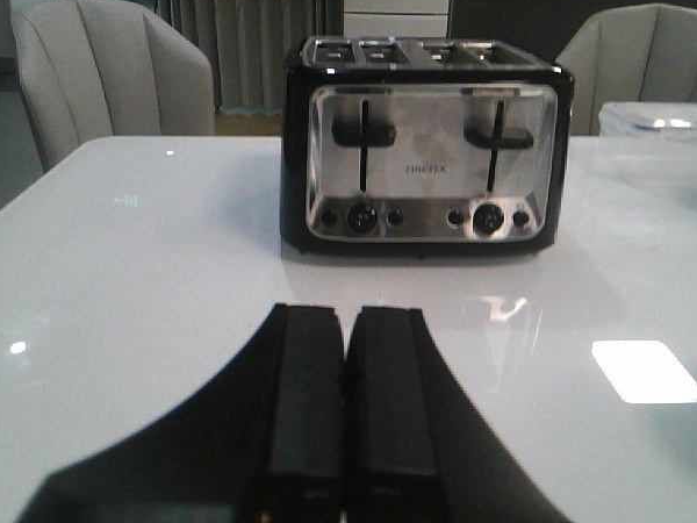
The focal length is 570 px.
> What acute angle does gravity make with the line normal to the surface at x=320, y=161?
87°
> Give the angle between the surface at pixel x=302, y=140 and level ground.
90°
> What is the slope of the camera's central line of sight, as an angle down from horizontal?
28°
